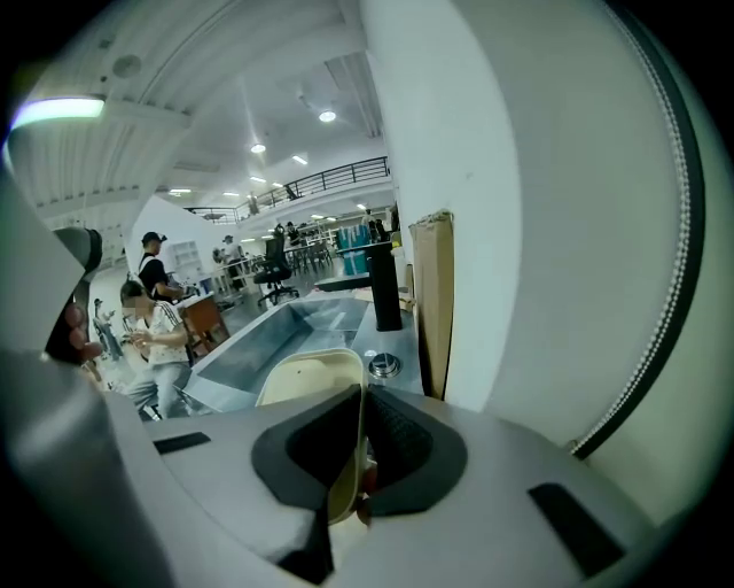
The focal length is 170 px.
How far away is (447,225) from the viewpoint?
0.463 feet

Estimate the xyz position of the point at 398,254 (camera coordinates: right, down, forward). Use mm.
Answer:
(396, -546, 2198)

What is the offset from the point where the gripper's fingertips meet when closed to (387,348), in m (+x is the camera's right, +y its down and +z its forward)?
(0.041, 0.040, 0.192)

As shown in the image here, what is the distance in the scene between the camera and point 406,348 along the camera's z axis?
0.292 metres

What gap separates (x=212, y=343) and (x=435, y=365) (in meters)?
2.593

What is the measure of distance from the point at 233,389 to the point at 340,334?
405 mm

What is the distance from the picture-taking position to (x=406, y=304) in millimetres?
417

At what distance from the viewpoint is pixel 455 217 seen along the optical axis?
5.08 inches

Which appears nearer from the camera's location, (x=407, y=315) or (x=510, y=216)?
(x=510, y=216)

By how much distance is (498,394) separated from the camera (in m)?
0.090

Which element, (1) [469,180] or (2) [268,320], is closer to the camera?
(1) [469,180]

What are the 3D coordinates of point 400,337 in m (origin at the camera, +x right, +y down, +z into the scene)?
(0.063, 0.079, 0.327)

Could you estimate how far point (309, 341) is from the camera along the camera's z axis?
0.595 meters

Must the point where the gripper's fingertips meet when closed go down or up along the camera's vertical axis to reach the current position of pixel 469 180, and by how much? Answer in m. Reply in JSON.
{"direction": "up", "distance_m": 0.127}

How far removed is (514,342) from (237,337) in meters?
0.579

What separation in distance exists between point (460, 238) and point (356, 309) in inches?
19.09

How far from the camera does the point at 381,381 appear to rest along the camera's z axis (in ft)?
0.762

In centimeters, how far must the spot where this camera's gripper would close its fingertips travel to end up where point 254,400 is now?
23.4

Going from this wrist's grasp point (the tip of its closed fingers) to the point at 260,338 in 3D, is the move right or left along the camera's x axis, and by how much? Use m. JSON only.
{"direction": "left", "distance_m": 0.334}

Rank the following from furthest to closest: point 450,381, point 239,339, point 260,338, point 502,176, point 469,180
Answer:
1. point 260,338
2. point 239,339
3. point 450,381
4. point 469,180
5. point 502,176

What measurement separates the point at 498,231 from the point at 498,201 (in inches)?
0.58

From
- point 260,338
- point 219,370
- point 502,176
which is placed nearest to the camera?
point 502,176

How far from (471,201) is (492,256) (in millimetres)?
41

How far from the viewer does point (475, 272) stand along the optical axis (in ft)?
0.356

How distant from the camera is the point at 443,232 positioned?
0.146 meters

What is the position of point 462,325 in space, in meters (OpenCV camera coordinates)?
(0.086, 0.027, 0.145)

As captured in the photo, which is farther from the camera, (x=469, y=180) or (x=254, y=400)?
(x=254, y=400)
